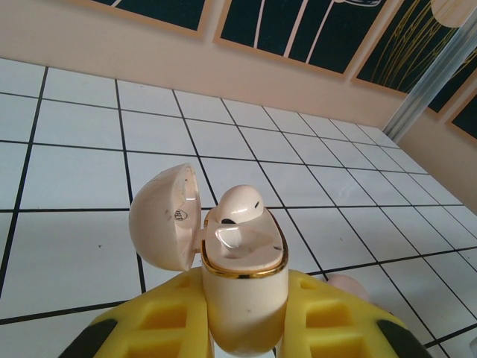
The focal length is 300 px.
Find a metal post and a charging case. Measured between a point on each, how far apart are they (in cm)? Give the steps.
Metal post: at (440, 67), depth ~ 73.1 cm
Charging case: at (244, 261), depth ~ 6.8 cm
Gap across the image ~ 59.0 cm
Depth gap = 73.1 - 6.8 = 66.3 cm
Total distance = sqrt(gap across the image**2 + depth gap**2) = sqrt(59.0**2 + 66.3**2) = 88.8 cm
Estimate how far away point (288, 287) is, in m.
0.077
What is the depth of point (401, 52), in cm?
67.8
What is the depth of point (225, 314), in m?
0.067
